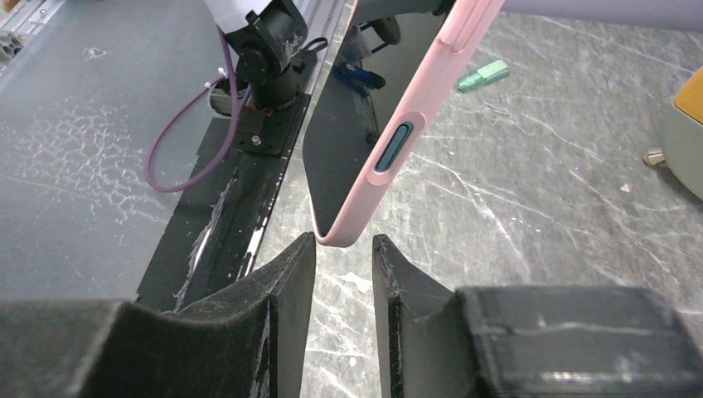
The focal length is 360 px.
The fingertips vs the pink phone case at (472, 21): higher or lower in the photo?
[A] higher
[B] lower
B
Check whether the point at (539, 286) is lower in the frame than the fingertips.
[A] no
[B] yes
B
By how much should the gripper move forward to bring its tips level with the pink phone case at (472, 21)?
0.7 centimetres
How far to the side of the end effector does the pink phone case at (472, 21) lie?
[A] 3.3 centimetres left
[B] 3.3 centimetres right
B
